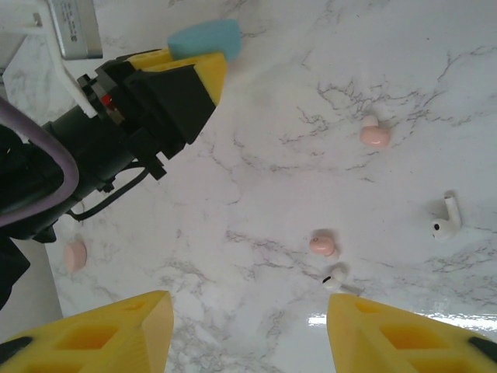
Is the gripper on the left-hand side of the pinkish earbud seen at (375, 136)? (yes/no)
Yes

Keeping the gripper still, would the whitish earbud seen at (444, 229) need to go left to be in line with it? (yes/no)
Yes

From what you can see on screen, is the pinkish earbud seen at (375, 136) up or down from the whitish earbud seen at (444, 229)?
Up

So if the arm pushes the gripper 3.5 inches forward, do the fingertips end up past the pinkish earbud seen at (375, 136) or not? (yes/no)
No

